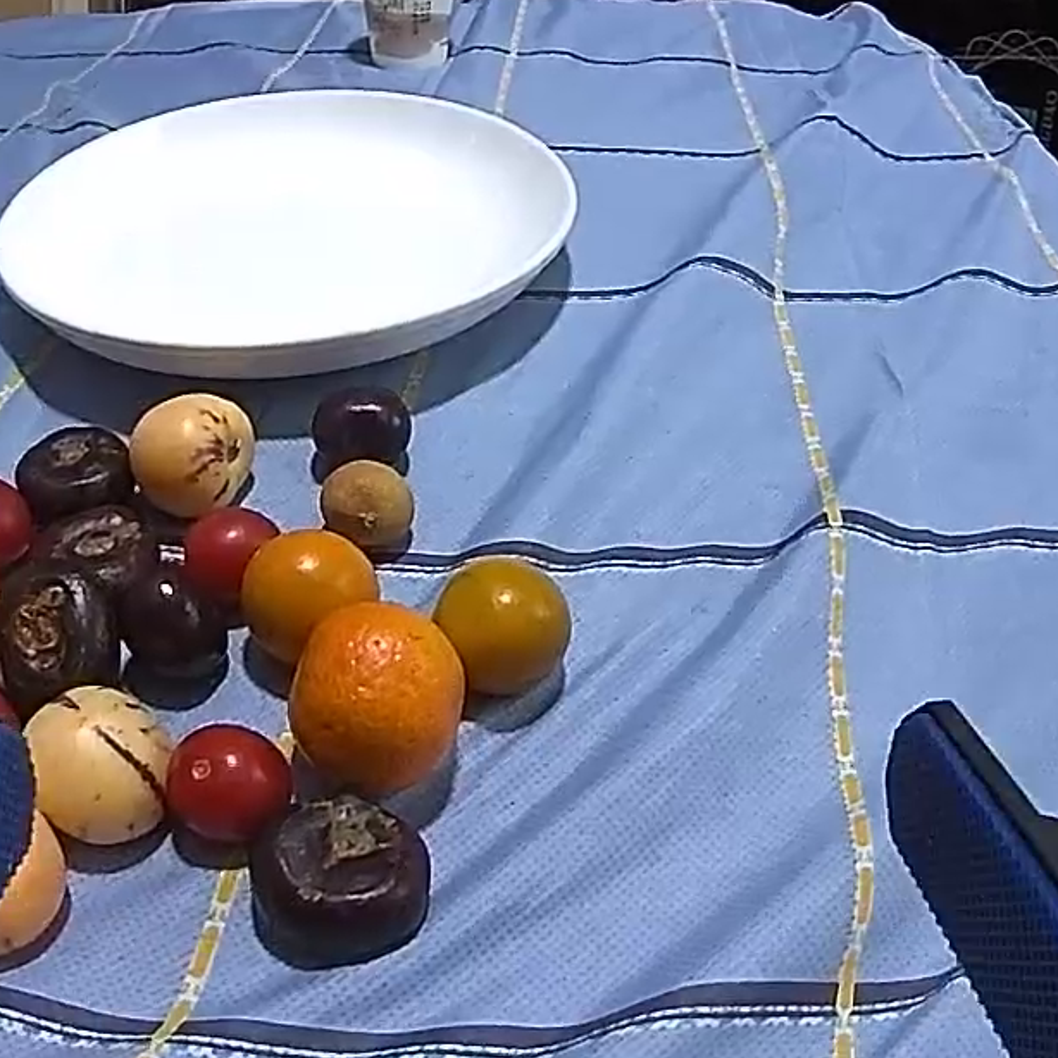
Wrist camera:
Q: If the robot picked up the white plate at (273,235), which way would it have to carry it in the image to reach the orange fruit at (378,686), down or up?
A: down
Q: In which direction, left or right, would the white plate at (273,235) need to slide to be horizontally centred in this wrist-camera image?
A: right
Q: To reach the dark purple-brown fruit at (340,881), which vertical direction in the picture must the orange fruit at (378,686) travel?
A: down
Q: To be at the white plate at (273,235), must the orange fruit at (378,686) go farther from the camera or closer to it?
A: farther
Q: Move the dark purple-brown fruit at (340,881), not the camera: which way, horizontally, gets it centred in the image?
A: right
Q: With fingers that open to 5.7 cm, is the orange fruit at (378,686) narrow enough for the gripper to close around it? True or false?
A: true
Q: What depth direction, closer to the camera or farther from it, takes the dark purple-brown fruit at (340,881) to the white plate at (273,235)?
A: farther
